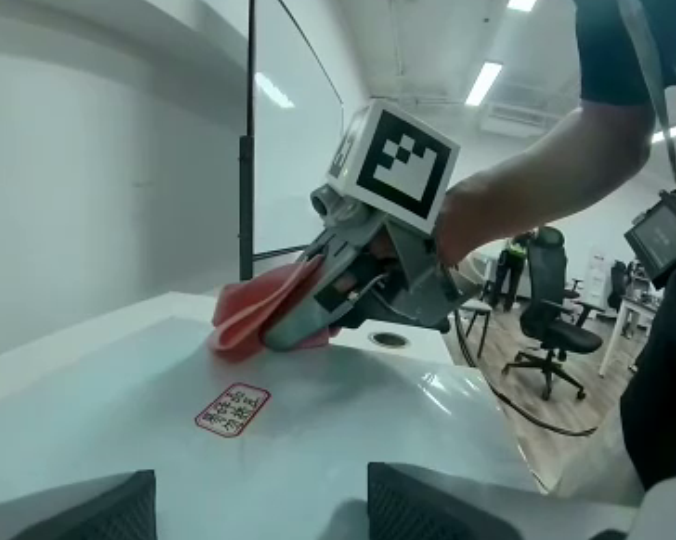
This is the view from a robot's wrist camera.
A straight line from point 260,166 to the cloth seen at 259,312 would be 26.5 inches long.
The estimated depth of point 260,166 from the camera is 30.2 inches.
The estimated depth of point 405,295 from the camera is 8.7 inches.
The nearer to the camera, of point 140,407 and point 385,251, is point 140,407.
